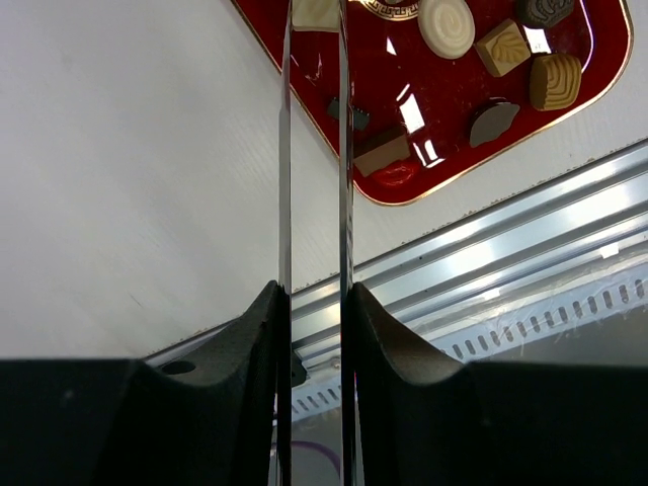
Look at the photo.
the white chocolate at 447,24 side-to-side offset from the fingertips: Right: 71 mm.
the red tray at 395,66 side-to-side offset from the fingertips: Right: 46 mm.
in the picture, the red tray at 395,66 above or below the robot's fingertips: Above.
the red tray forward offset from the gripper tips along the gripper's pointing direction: 150 mm.
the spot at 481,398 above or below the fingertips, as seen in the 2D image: Below.
